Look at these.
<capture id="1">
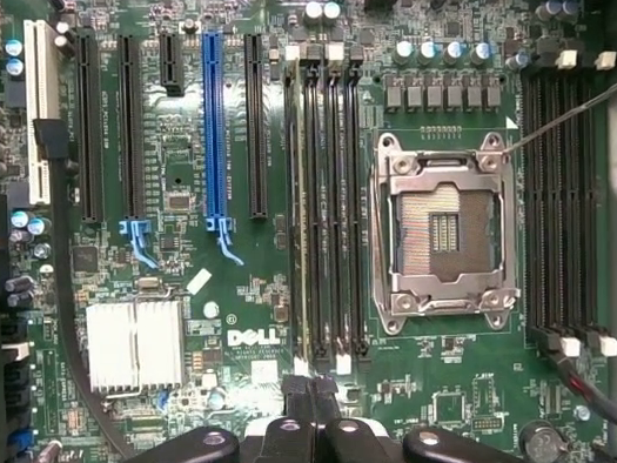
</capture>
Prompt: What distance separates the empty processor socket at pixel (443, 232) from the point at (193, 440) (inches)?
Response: approximately 7.1 in

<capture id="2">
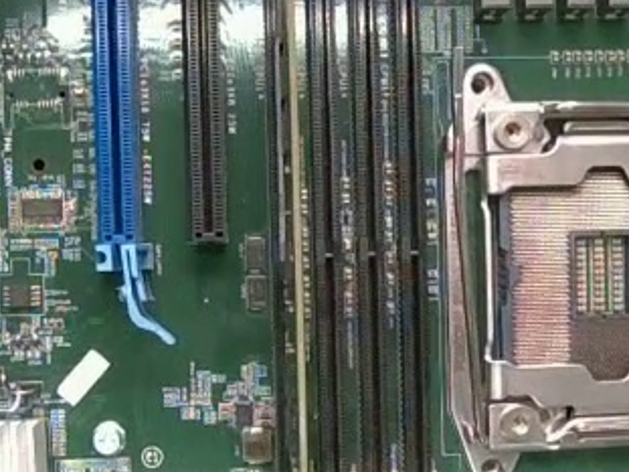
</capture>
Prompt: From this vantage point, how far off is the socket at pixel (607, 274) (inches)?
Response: approximately 7.7 in

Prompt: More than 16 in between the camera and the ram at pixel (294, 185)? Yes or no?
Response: no

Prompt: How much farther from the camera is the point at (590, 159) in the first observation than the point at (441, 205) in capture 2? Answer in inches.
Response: 2.1 in

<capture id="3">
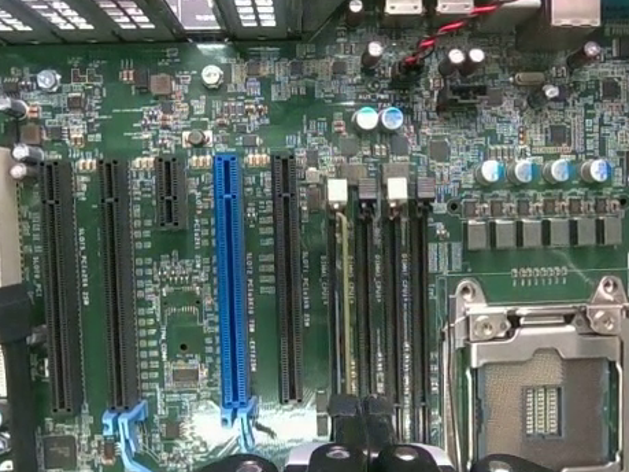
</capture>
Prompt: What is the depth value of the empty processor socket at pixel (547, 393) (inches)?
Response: approximately 8.0 in

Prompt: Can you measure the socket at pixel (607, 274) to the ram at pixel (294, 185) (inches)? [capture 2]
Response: approximately 3.1 in

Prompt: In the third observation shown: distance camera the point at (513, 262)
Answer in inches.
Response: approximately 8.0 in

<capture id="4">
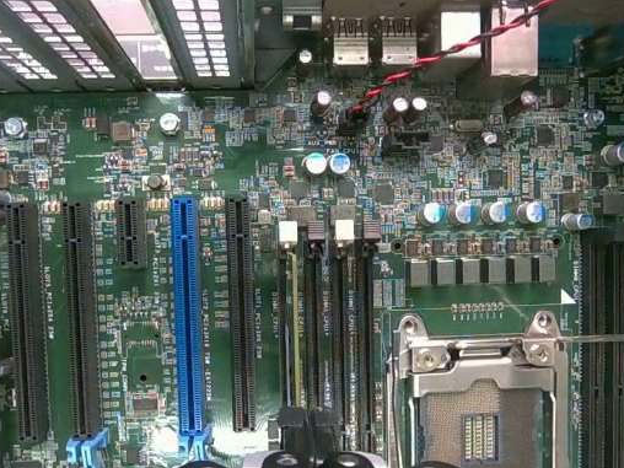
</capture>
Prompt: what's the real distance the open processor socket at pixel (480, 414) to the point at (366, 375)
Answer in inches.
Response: approximately 2.0 in

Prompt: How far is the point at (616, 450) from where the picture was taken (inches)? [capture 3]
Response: approximately 8.1 in

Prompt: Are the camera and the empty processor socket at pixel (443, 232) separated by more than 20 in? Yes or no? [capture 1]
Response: no

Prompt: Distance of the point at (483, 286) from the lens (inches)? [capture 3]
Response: approximately 8.0 in

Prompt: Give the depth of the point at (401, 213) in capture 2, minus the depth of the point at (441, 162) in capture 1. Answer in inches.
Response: -1.8 in

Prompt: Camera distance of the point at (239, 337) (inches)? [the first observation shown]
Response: approximately 9.1 in

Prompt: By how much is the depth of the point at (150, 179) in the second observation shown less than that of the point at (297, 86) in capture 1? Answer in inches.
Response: 1.6 in

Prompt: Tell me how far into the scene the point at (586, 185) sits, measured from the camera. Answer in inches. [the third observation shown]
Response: approximately 7.9 in

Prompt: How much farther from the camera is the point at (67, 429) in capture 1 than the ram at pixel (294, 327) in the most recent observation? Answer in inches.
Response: 1.4 in

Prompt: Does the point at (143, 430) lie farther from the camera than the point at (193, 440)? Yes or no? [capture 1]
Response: yes

